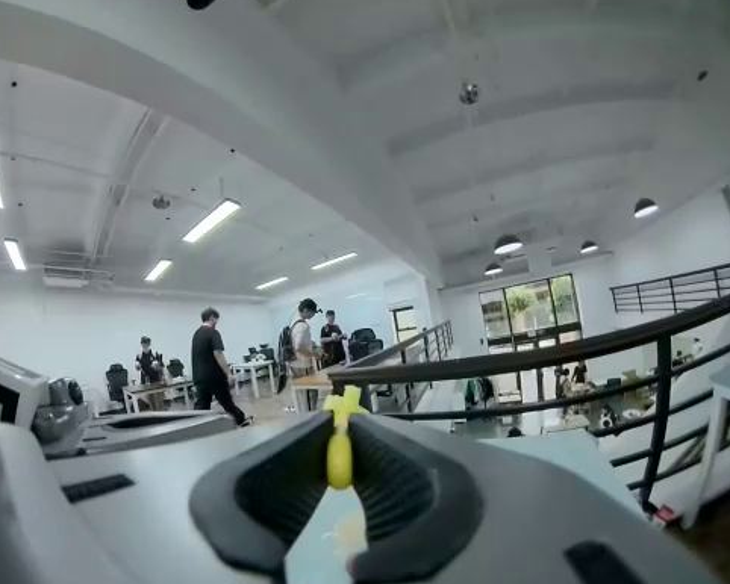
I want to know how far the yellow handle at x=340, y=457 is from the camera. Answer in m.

Looks like 0.088m.

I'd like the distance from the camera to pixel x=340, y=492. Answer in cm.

Looks like 50.0cm.

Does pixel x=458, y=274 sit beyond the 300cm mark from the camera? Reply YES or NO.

YES.

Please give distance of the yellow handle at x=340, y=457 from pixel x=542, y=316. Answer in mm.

Close to 7471mm.

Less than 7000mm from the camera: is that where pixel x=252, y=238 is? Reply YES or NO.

YES.

